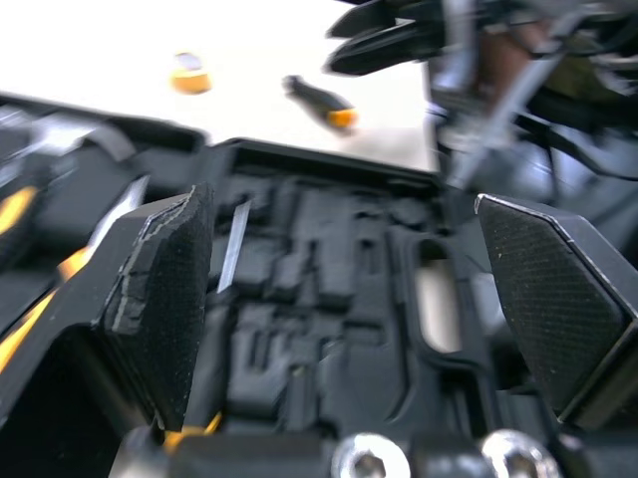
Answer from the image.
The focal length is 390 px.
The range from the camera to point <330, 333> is 240 mm.
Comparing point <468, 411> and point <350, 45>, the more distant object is point <350, 45>.
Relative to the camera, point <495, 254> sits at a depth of 91 mm.
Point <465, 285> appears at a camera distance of 276 mm.
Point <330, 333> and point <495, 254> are 163 mm apart.
